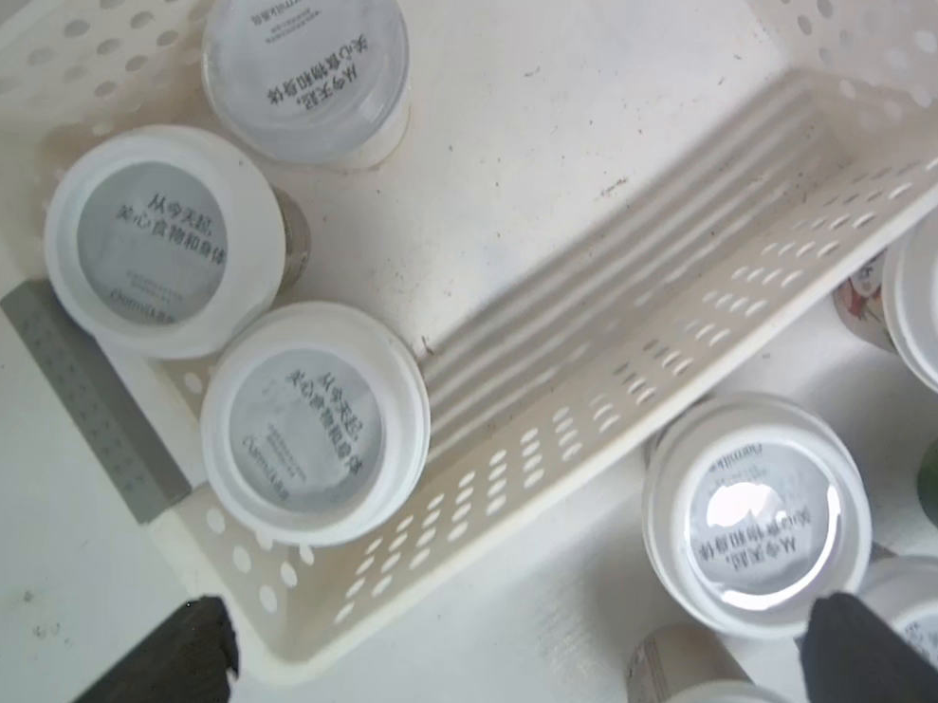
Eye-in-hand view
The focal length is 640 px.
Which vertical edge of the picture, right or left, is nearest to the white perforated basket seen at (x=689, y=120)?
right

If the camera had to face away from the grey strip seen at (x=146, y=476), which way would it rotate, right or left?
right

